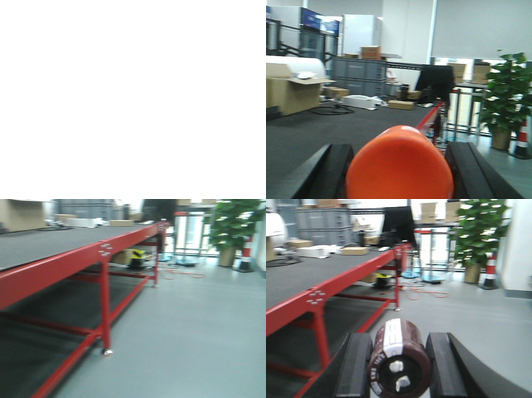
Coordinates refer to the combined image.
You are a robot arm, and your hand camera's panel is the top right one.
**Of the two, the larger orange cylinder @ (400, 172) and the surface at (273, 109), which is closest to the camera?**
The larger orange cylinder @ (400, 172).

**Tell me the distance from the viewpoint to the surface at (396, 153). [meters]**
0.09 meters.

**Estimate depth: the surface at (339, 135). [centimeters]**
102 centimeters.

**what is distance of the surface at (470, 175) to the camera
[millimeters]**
89 millimeters.

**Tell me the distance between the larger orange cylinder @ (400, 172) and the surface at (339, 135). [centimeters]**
98 centimeters.

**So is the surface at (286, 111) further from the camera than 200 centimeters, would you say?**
No.

